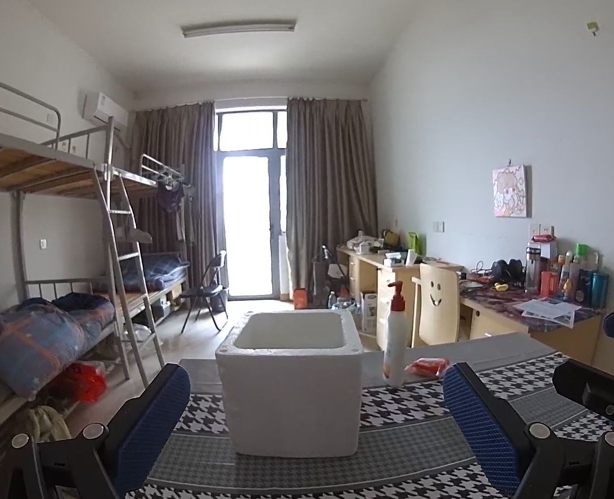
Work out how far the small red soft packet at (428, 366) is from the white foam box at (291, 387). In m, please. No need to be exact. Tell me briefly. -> Straight line: 0.3 m.
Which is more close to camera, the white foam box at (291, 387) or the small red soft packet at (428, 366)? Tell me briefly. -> The white foam box.
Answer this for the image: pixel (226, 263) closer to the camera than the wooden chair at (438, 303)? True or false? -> false
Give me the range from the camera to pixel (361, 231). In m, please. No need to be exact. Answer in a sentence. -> I'd estimate 3.8 m.
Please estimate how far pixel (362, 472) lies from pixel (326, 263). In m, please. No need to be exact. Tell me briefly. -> Somewhere around 3.2 m.
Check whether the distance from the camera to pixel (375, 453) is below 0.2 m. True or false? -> false
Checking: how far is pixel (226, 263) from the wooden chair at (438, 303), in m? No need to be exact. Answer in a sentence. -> I get 3.1 m.
